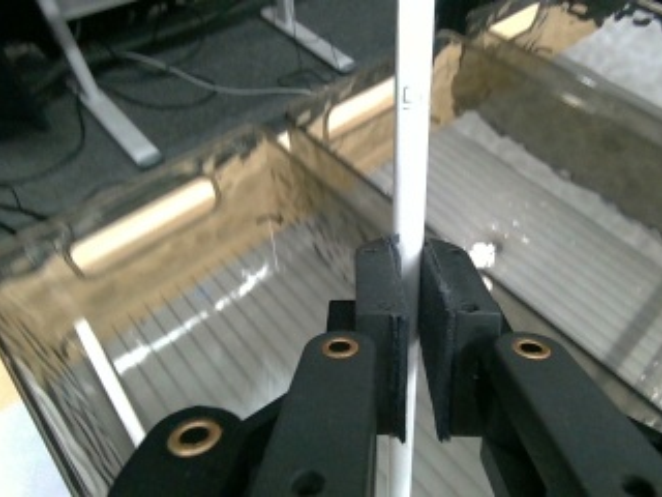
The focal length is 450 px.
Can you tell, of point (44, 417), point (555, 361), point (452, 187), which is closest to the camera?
point (555, 361)

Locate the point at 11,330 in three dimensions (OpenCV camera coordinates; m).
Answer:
(-0.137, 0.035, 0.205)

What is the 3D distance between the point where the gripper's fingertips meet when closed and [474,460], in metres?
0.158

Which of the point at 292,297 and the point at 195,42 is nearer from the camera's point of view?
the point at 292,297

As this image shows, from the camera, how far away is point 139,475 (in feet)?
0.174

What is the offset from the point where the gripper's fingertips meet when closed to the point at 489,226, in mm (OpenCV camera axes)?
(93, -23, 197)

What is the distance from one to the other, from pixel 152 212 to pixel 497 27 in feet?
1.037

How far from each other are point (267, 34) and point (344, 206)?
1.710m

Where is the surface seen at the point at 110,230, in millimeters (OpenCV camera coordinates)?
(-113, -9, 242)

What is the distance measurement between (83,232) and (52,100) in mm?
1576

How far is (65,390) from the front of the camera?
0.708 ft

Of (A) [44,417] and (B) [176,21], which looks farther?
(B) [176,21]

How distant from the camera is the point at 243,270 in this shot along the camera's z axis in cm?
29.2

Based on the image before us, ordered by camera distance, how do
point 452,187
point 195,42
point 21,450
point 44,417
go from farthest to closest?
1. point 195,42
2. point 452,187
3. point 21,450
4. point 44,417

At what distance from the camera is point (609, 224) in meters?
0.305

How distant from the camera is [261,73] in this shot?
1.585 m

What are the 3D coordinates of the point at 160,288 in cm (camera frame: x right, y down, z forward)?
(-10.3, 2.5, 28.3)

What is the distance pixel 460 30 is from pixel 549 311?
0.235 meters

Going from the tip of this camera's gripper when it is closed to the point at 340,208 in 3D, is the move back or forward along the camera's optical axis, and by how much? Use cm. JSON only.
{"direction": "forward", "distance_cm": 12.6}

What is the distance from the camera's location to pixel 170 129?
1.426 metres

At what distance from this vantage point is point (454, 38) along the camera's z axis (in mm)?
330

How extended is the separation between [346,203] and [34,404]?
0.497 feet

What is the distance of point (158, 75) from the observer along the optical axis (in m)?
1.578

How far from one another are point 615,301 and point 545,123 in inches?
5.10

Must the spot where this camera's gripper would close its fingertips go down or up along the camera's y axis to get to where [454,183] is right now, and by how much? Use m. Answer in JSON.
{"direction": "up", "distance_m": 0.057}

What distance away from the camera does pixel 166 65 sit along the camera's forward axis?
1.610 m

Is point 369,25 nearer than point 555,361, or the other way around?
point 555,361
